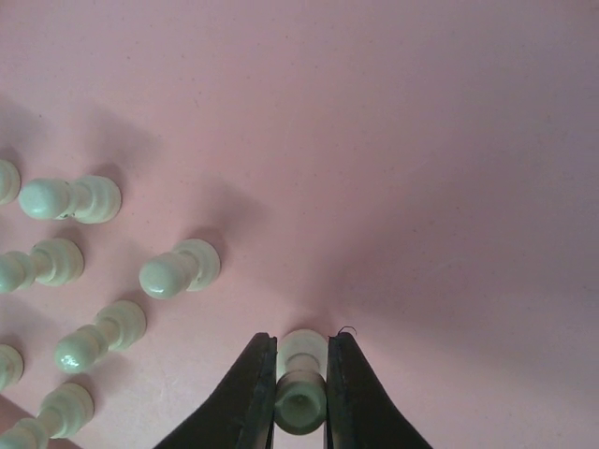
Check whether the distance from the camera to the spot at (157, 126) is below 6 centimetres. (Y/N)
N.

please estimate depth for the spot at (110, 204)
Roughly is fine. Spell it out.
Twelve centimetres.

depth from camera for the spot at (219, 359)
Roughly is fine. Spell it out.
Twelve centimetres.

Checking: how far is the spot at (486, 357) from the spot at (157, 214)? Roughly is fine. Spell it out.
Eleven centimetres.

Please determine how far apart the spot at (157, 126) and the spot at (118, 300) are. Roughly is fine. Spell it out.
Six centimetres.

What depth does the camera see the spot at (127, 169) at? Roughly is fine. Spell it out.
Twelve centimetres.

